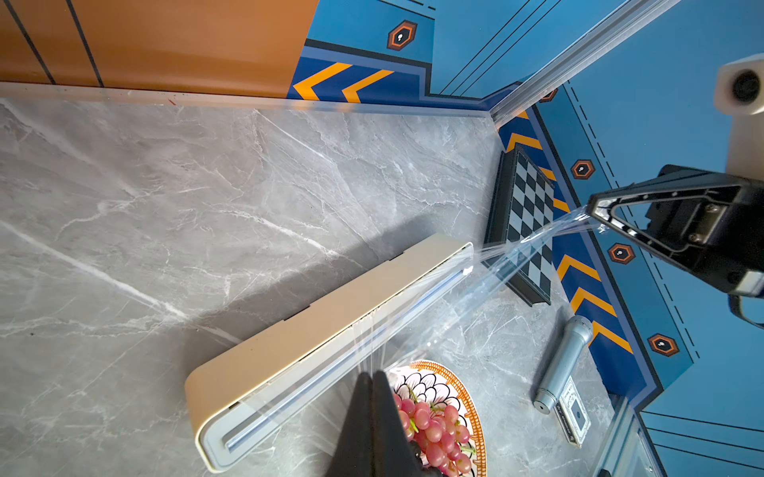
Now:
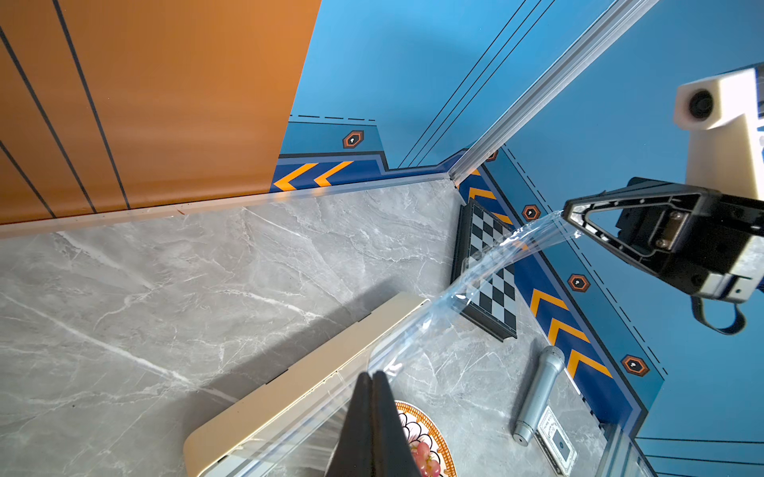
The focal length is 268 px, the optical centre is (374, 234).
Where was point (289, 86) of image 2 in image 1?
out of view
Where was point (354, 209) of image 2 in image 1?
[387, 135]
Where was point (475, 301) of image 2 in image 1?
[513, 260]
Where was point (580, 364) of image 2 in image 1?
[599, 335]
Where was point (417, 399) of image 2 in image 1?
[443, 358]
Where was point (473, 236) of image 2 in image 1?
[516, 188]
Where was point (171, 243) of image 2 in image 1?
[161, 141]
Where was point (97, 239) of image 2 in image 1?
[56, 119]
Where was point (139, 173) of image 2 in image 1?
[111, 28]
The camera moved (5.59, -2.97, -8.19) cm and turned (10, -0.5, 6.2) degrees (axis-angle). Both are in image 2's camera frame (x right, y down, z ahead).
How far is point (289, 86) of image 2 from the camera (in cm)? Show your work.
Same point in image 1: out of view, so can't triangulate
Depth by eye ≈ 34.9 cm
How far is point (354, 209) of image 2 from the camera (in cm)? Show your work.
Same point in image 1: (387, 135)
Lens distortion: small
Corrected for the turn = (387, 135) rotated by (-10, 0.5, -6.2) degrees = (381, 184)
Parallax in x = 381 - 354 = 27 px
Pixels from centre = 381 - 374 = 7 px
Depth = (focal length × move right - pixels from centre × move ahead) / parallax = (268 × 5.59 - 7 × (-8.19)) / 27 = (1498.12 - (-57.33)) / 27 = 1555.45 / 27 = 57.6 cm
